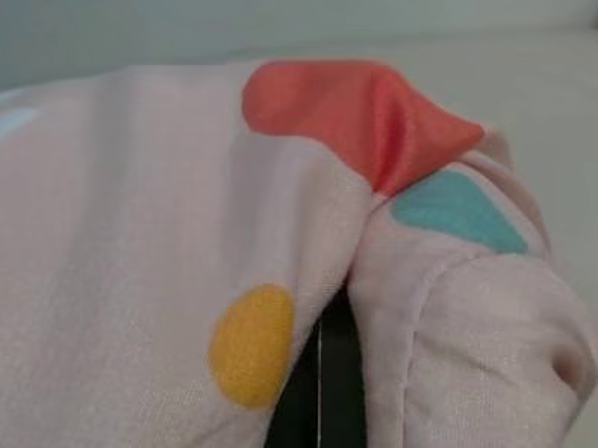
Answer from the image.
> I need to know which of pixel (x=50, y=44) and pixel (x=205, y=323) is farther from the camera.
Pixel (x=50, y=44) lies farther out.
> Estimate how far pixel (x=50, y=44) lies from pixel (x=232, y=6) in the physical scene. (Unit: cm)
Estimated: 27.4 centimeters.
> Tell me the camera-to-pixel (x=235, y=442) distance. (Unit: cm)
The depth is 6.5 centimeters.
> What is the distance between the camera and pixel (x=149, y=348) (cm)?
Roughly 6.8 centimeters.
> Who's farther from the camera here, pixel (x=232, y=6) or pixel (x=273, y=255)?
Pixel (x=232, y=6) lies farther out.
